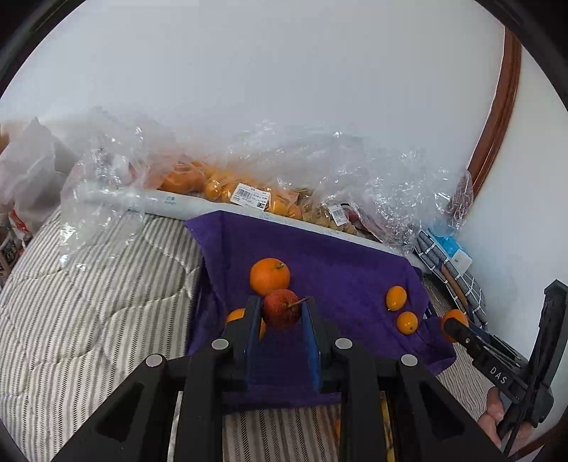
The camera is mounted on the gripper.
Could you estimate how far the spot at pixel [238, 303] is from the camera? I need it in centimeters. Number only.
21.1
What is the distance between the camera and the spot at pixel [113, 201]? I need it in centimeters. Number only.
22.3
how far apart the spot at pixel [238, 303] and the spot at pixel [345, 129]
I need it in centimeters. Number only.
37.7
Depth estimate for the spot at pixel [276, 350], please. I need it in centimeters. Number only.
18.5
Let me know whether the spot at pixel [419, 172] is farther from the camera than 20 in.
No
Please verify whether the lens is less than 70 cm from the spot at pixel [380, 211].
Yes
